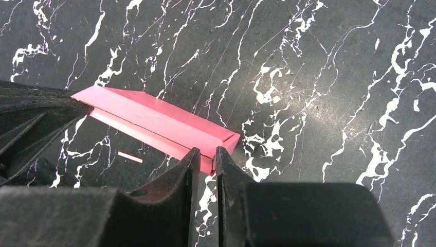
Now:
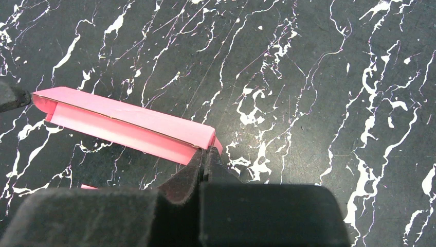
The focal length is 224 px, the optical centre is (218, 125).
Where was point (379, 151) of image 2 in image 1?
[397, 135]
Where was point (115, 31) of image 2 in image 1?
[136, 6]
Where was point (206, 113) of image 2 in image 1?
[224, 92]
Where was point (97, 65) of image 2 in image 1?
[122, 42]
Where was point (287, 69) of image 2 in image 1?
[308, 46]
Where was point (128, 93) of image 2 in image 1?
[151, 71]
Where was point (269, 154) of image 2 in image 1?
[283, 132]
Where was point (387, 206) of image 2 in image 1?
[396, 187]
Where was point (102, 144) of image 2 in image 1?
hidden
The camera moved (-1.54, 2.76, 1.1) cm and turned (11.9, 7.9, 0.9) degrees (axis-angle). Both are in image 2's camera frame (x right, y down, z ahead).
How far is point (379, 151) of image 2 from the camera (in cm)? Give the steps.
In image 1: (397, 135)
Lens distortion: small
Corrected for the turn = (397, 135) rotated by (-11.9, -7.9, -0.9) degrees = (356, 177)
Parallax in y = 177 − 151 = 26 px
Pixels from centre = 177 − 125 = 52 px
Depth = (focal length × move down − pixels from centre × move ahead) / parallax = (224 × 2.76 − 52 × 1.1) / 26 = (618.24 − 57.2) / 26 = 561.04 / 26 = 21.6 cm
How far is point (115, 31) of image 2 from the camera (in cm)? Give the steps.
In image 1: (136, 6)
Lens distortion: small
Corrected for the turn = (136, 6) rotated by (-11.9, -7.9, -0.9) degrees = (106, 57)
Parallax in y = 57 − 31 = 26 px
Pixels from centre = 57 − 125 = -68 px
Depth = (focal length × move down − pixels from centre × move ahead) / parallax = (224 × 2.76 − (-68) × 1.1) / 26 = (618.24 − (-74.8)) / 26 = 693.04 / 26 = 26.7 cm
